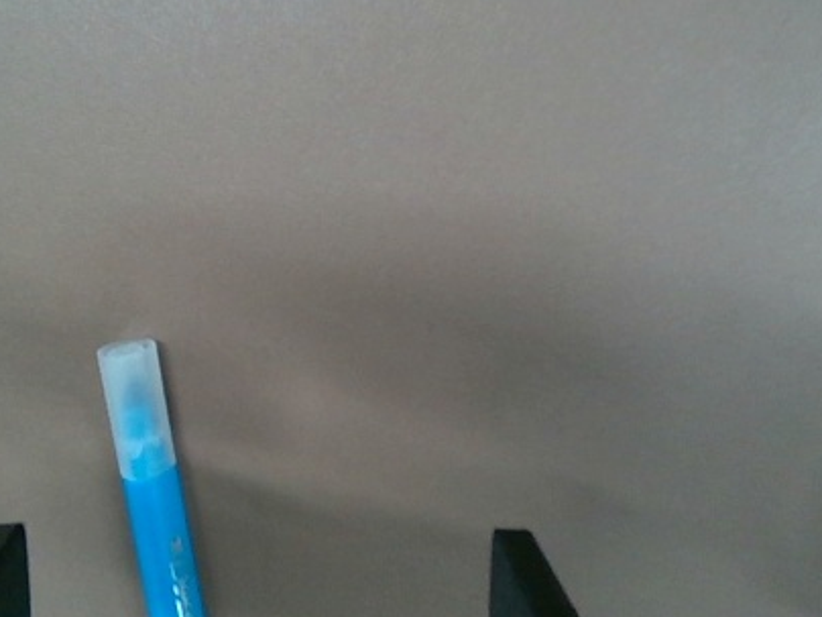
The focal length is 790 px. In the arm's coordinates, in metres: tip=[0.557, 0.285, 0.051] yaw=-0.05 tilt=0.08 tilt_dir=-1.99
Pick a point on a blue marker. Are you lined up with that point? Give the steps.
Blue marker: at (165, 538)
Spot straight below the gripper: (285, 438)
Error right in the image ≈ -0.033 m
Error up in the image ≈ -0.026 m
Image right, in the arm's axes = (cos(yaw), sin(yaw)) = (cos(-0.05), sin(-0.05)) = (0.999, -0.050)
Image up, in the arm's axes = (-sin(yaw), cos(yaw)) = (0.050, 0.999)
Move = error right · image right + error up · image up = -0.033 · (0.999, -0.050) + (-0.026) · (0.050, 0.999) = (-0.034, -0.024) m
New position = tip + move = (0.557, 0.285) + (-0.034, -0.024) = (0.523, 0.261) m
Distance to move = √((-0.034)² + (-0.024)²) = 0.042 m
Lined up (within 0.02 m)? 0.042 ≥ 0.02, so no
